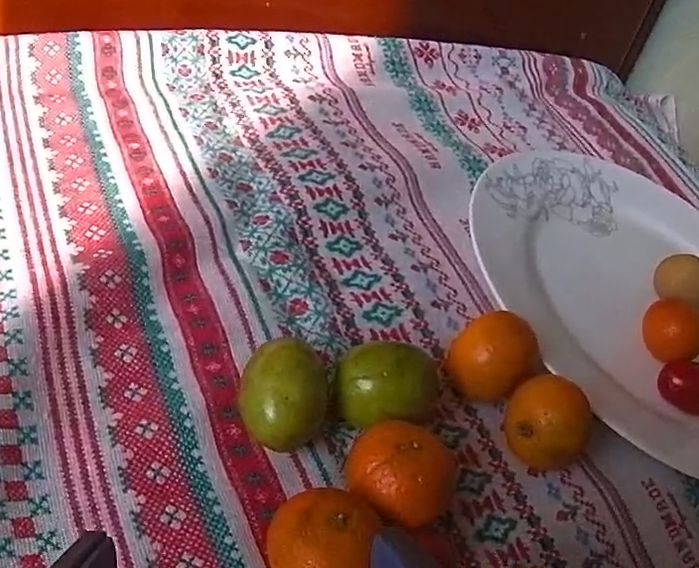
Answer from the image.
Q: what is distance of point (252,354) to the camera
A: 225 millimeters.
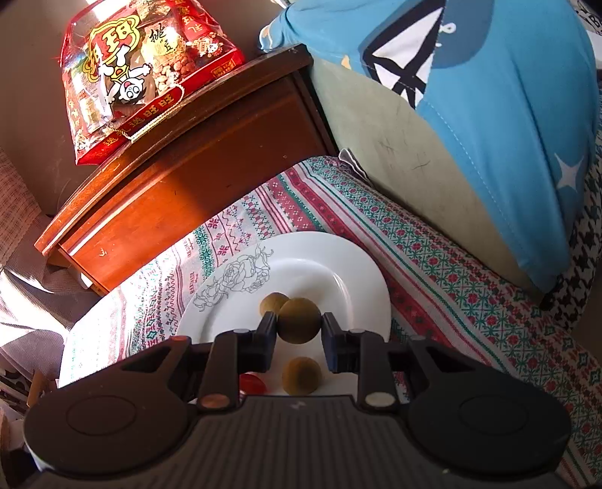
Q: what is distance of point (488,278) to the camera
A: 164 millimeters.
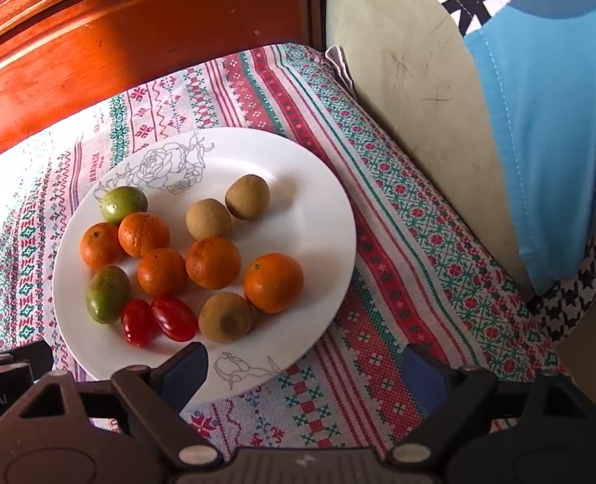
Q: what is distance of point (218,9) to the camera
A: 294 millimeters.
